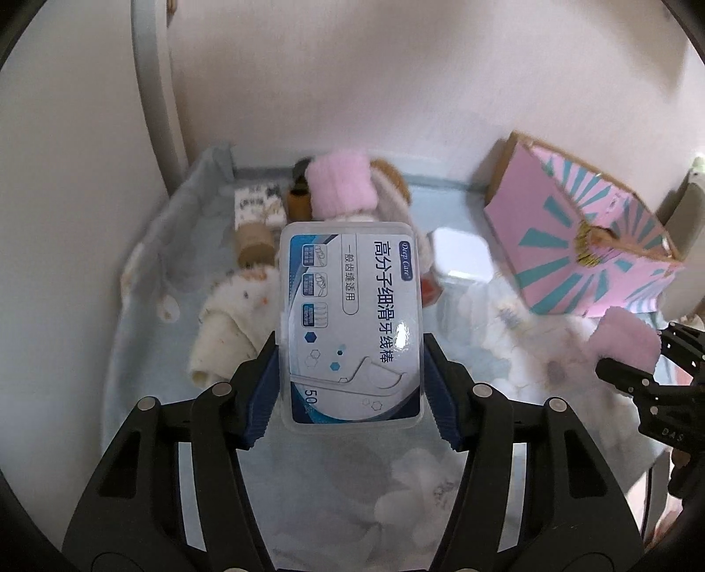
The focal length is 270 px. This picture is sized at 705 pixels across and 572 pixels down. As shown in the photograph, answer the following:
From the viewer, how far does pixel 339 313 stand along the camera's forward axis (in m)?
0.105

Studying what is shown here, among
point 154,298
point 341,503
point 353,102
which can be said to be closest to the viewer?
point 341,503

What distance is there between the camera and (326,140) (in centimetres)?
28.1

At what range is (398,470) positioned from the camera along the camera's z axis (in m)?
0.149

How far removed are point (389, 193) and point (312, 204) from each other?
0.077 m

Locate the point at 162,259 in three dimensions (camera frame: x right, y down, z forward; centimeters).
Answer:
(-16.8, -2.6, 19.1)

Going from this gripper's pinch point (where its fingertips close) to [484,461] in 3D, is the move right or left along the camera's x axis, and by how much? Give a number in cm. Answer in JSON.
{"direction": "right", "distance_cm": 3.3}

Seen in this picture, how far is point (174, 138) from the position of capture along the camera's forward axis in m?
0.213

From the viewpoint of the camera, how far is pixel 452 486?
0.142m

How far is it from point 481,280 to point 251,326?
0.693ft

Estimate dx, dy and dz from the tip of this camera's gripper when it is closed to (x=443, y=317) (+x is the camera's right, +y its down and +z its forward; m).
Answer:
(0.078, -0.010, 0.087)

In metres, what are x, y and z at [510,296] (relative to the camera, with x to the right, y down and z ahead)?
(0.163, 0.009, 0.241)

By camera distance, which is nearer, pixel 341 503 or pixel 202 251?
pixel 341 503

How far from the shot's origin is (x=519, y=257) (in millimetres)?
253

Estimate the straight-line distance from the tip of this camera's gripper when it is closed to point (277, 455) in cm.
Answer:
9.4

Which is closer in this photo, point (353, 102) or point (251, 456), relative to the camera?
point (251, 456)

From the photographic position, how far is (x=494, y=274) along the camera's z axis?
10.08 inches

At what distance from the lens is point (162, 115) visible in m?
0.184

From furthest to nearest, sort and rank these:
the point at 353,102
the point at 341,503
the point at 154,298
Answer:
the point at 353,102 → the point at 154,298 → the point at 341,503

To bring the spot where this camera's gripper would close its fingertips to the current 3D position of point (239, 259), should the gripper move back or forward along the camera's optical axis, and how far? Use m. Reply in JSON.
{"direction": "forward", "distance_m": 0.077}

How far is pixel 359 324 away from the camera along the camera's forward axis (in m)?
0.104

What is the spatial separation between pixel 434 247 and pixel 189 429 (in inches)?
9.85

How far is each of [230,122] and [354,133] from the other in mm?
145

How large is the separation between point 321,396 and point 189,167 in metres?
0.302

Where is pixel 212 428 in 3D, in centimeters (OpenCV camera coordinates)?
(-3.9, 3.9, 6.0)

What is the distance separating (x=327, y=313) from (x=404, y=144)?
10.70 inches

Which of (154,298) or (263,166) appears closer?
(154,298)
